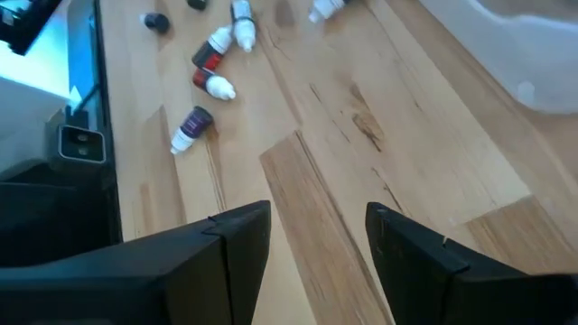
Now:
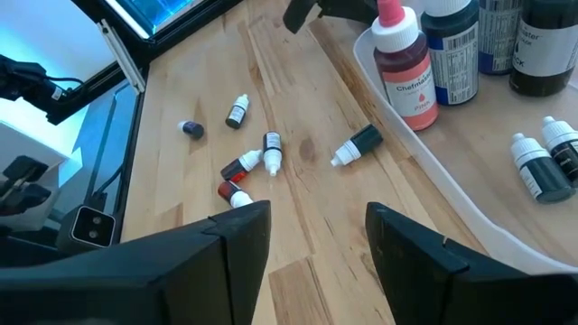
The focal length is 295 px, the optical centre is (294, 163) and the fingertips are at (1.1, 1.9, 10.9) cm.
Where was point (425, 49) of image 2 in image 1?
out of view
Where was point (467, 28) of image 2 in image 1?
out of view
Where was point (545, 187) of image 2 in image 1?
out of view
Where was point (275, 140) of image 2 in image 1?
[243, 8]
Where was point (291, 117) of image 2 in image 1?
out of view
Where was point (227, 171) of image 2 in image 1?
[198, 58]
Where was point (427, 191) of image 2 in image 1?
[426, 26]
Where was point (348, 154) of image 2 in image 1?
[328, 4]
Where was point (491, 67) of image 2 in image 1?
out of view
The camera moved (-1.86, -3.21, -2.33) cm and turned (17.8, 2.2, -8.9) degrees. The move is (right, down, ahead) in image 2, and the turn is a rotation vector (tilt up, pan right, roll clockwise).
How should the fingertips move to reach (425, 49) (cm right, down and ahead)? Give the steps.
Match in image 1: out of view, so can't triangulate
Estimated depth ≈ 19.1 cm
Right of the camera ≈ 8.6 cm
Down from the camera ≈ -7.5 cm
Offset = (right, down, depth) - fingertips = (8.6, -7.5, 19.1) - (1.1, 1.9, 10.9) = (7.5, -9.4, 8.2) cm
Would closing now pinch that exact spot? no
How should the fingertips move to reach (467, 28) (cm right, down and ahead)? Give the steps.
Match in image 1: out of view, so can't triangulate
Estimated depth ≈ 18.9 cm
Right of the camera ≈ 11.3 cm
Down from the camera ≈ -8.8 cm
Offset = (right, down, depth) - fingertips = (11.3, -8.8, 18.9) - (1.1, 1.9, 10.9) = (10.2, -10.7, 8.0) cm
Would closing now pinch that exact spot? no
